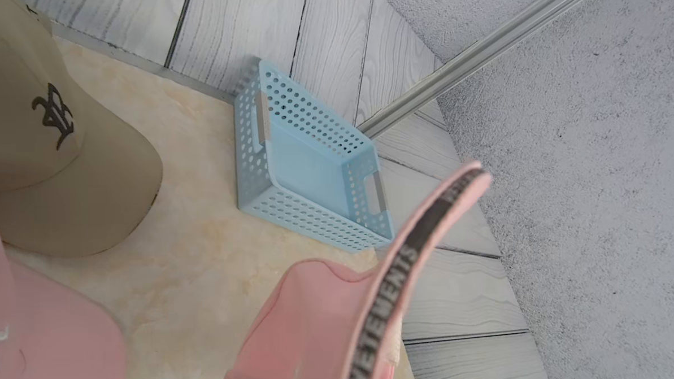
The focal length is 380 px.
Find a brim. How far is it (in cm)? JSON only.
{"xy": [73, 214], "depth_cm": 32.7}
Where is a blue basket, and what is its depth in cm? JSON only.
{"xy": [307, 160], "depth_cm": 67.5}
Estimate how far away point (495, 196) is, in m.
0.69
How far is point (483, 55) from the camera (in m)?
0.68
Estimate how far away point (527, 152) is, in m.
0.66
